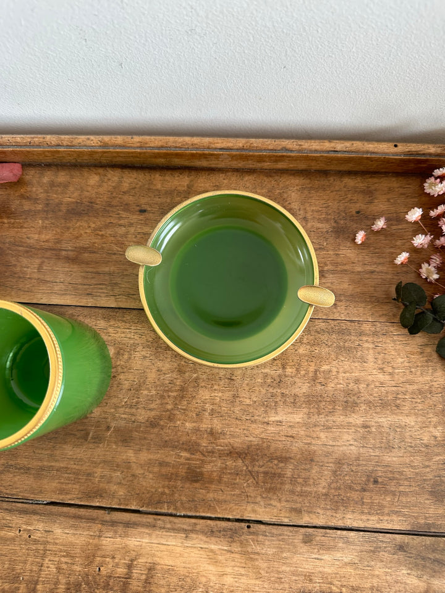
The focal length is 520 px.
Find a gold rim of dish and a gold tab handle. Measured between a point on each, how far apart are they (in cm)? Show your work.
Gold rim of dish: pixel (229, 364), depth ≈ 30.9 cm
Gold tab handle: pixel (143, 255), depth ≈ 30.7 cm
Difference across the image ≈ 8.3 cm
Depth difference = 30.9 − 30.7 = 0.2 cm
Total distance = √(difference across the image² + depth difference²) = √(8.3² + 0.2²) = 8.3 cm
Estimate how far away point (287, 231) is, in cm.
32.7
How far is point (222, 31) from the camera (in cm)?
27.0
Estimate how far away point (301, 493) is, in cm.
33.3
